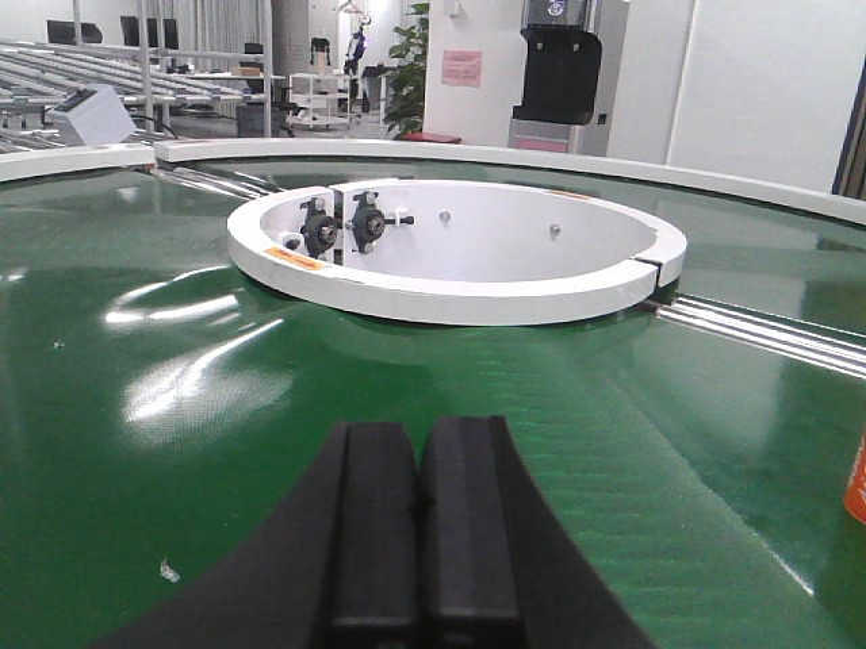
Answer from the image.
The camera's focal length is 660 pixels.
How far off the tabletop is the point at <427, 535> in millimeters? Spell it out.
one hundred eighty-seven millimetres
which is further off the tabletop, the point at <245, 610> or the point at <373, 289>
the point at <245, 610>
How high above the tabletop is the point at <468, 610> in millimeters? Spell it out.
one hundred eighty-eight millimetres
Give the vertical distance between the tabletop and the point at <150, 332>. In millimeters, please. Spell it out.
zero millimetres
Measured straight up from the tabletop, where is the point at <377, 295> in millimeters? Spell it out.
twenty-eight millimetres
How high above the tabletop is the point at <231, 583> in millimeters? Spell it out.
one hundred eighty-eight millimetres
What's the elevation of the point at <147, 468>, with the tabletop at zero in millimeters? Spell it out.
zero millimetres
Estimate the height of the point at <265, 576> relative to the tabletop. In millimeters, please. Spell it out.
one hundred eighty-eight millimetres
